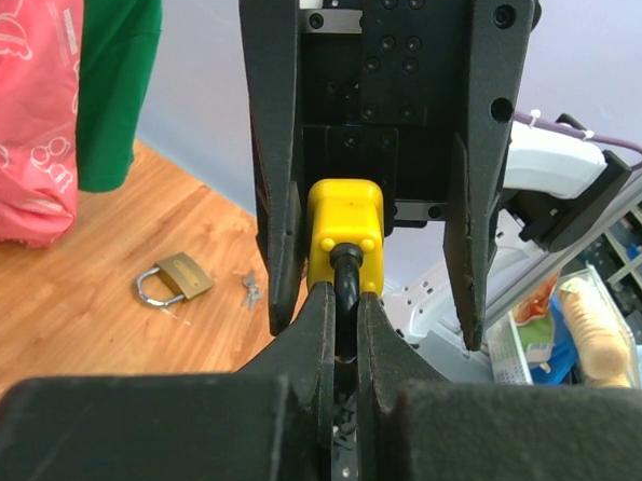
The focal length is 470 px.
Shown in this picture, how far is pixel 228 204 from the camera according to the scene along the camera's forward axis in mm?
831

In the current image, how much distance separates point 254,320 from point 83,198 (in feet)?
0.936

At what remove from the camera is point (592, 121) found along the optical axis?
2.324ft

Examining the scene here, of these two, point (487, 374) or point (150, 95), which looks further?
point (487, 374)

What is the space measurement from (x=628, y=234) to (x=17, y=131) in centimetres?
536.9

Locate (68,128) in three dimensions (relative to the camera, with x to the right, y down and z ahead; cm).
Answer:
(-23.4, -10.4, 44.5)

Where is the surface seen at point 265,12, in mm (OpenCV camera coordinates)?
(-19, -80, 165)

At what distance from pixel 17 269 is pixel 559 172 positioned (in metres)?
0.570

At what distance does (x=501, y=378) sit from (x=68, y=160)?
794 mm

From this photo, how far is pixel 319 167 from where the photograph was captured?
19.6cm

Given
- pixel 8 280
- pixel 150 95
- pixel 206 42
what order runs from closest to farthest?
pixel 8 280 < pixel 206 42 < pixel 150 95

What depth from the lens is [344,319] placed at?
13.0 centimetres

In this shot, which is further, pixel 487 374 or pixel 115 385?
pixel 487 374

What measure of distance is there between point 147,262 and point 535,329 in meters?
0.677

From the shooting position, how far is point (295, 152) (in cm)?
16.2

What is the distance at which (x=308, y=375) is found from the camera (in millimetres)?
78

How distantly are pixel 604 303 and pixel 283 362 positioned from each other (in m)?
0.900

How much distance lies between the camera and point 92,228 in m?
0.625

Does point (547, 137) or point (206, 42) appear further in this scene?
point (206, 42)

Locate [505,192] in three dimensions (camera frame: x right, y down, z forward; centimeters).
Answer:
(20.0, -5.2, 49.3)

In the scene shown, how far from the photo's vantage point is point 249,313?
67.2cm

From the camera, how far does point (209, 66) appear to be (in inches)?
31.19

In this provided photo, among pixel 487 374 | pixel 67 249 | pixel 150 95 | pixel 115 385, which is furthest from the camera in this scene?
pixel 487 374
